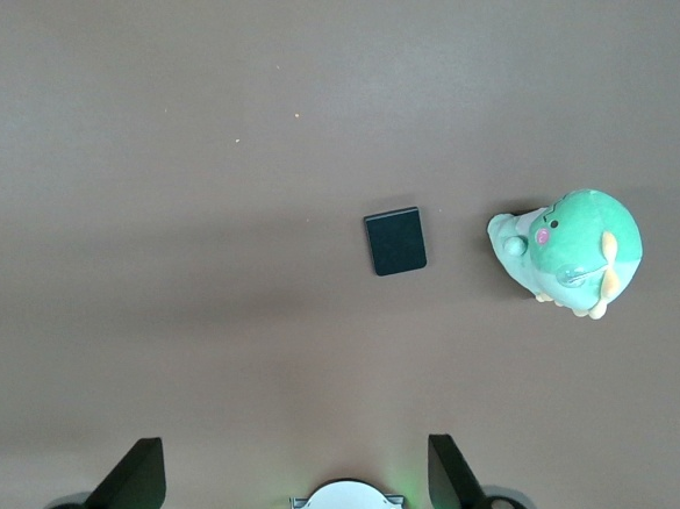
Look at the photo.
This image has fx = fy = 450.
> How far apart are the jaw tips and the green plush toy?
38.2 cm
